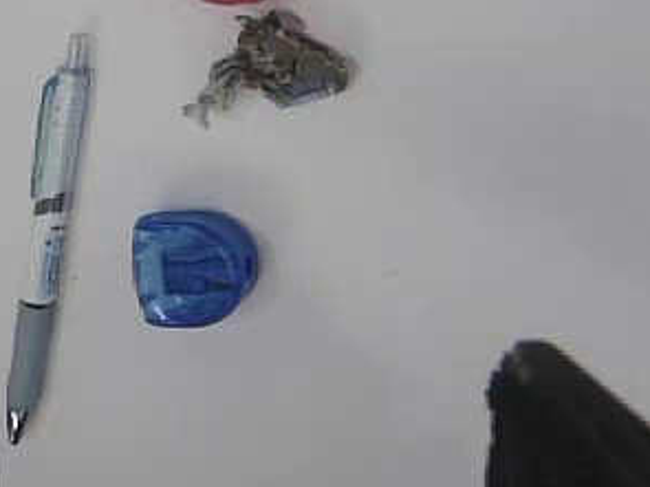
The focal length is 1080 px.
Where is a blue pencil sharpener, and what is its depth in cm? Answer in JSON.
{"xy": [192, 256], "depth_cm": 34.8}
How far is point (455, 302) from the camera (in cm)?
34.1
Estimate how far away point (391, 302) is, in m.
0.35
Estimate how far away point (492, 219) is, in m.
0.33
